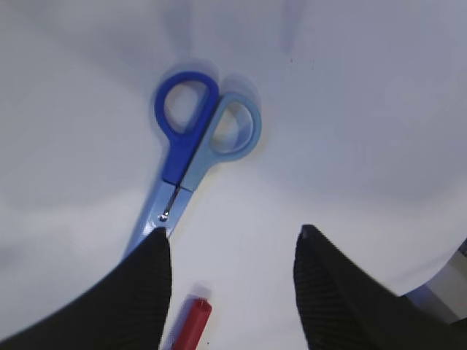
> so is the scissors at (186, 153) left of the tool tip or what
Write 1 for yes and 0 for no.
1
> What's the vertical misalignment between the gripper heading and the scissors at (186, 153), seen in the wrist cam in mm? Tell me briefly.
Nudge it 3 mm up.
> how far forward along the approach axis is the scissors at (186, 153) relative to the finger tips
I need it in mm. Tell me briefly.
Around 64 mm to go.
